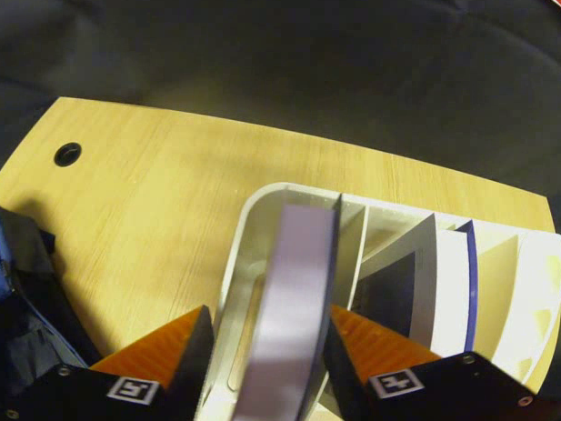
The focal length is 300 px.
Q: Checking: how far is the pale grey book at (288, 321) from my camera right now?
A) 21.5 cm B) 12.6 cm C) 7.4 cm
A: B
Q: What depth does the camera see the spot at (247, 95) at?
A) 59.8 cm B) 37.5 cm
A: B
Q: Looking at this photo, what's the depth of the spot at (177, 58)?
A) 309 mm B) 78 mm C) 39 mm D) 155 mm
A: A
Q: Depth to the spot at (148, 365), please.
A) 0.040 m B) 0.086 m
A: B
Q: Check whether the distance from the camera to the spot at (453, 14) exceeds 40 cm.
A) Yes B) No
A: B
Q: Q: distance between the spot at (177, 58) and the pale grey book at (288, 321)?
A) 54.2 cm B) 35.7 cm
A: B
